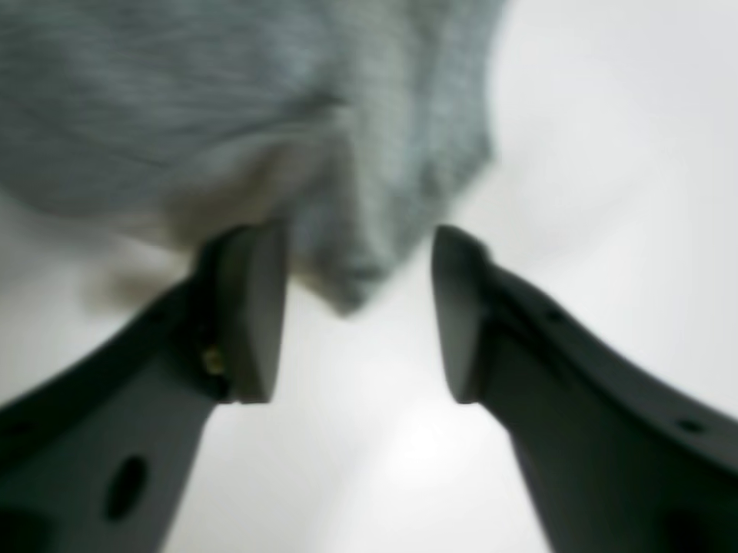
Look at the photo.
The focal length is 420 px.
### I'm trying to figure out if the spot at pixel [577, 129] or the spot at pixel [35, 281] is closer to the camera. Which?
The spot at pixel [35, 281] sits closer.

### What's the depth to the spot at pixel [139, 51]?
110 mm from the camera.

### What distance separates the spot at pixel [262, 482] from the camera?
The depth is 154 mm.

